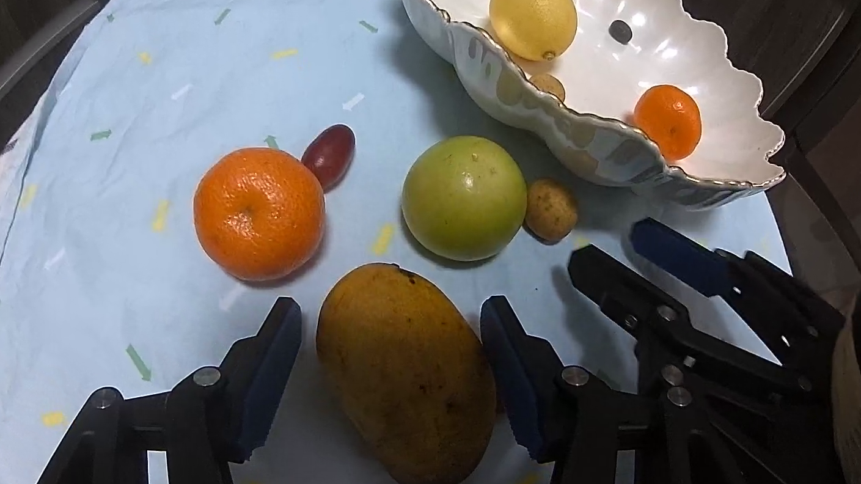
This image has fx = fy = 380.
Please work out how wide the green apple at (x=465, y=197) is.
approx. 4.5 centimetres
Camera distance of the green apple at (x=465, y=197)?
approx. 12.2 centimetres
